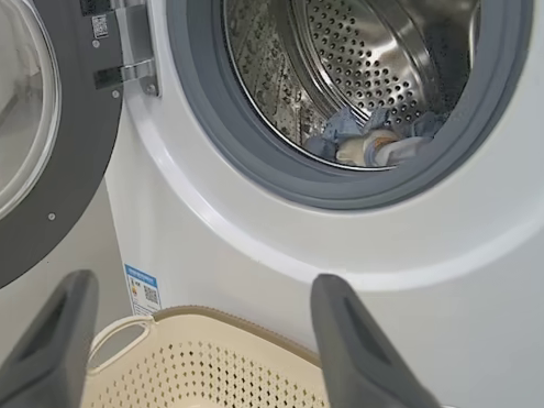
range to pixel (131, 4) (centimetres): 51.8
range to pixel (295, 25) (centimetres): 73.7
range to pixel (392, 26) (centimetres): 72.8
range to pixel (498, 133) (centimetres): 41.2
range to pixel (463, 52) (centimetres): 70.8
range to pixel (510, 360) (centimetres): 46.2
pixel (40, 165) depth (centimetres): 49.6
real distance pixel (463, 52) to pixel (498, 133) (centimetres): 33.4
